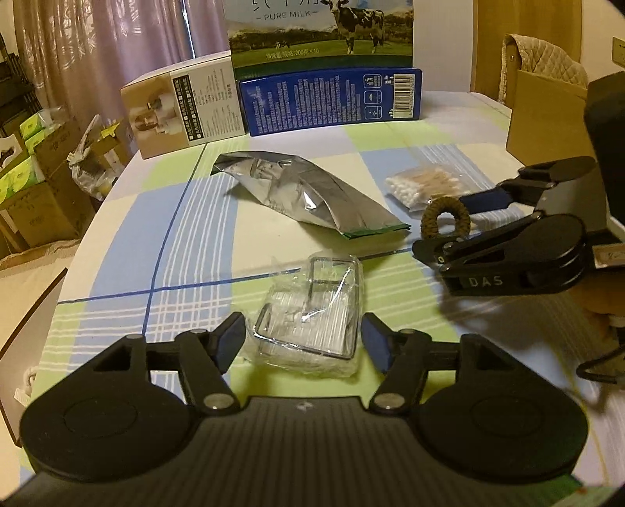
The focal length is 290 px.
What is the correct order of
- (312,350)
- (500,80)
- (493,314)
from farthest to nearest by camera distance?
1. (500,80)
2. (493,314)
3. (312,350)

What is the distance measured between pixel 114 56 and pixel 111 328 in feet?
4.848

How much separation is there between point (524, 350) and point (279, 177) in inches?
9.11

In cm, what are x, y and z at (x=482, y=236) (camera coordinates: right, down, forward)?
(10.6, -0.7, 15.3)

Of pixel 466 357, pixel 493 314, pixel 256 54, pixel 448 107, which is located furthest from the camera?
pixel 448 107

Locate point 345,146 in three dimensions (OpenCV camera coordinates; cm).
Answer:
(5.1, -13.7, 37.0)

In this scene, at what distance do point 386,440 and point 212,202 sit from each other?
29.3 cm

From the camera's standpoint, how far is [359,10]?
0.303 metres

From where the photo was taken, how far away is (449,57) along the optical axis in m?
0.618

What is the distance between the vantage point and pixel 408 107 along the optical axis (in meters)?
0.411

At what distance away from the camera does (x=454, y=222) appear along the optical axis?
9.52 inches

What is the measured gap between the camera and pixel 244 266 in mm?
233

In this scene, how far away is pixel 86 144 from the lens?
2.429ft

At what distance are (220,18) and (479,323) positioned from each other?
1450 mm

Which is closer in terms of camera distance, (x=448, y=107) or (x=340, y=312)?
(x=340, y=312)

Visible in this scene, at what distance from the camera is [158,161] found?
1.317 ft

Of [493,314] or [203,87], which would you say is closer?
[493,314]

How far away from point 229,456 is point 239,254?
0.207 meters

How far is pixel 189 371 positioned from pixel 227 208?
236 mm

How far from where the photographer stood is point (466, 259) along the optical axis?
148 mm

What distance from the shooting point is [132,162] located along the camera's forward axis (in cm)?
41.9

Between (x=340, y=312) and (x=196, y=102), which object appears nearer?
(x=340, y=312)

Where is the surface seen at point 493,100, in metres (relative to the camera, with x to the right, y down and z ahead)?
(0.451, -0.360, 0.532)
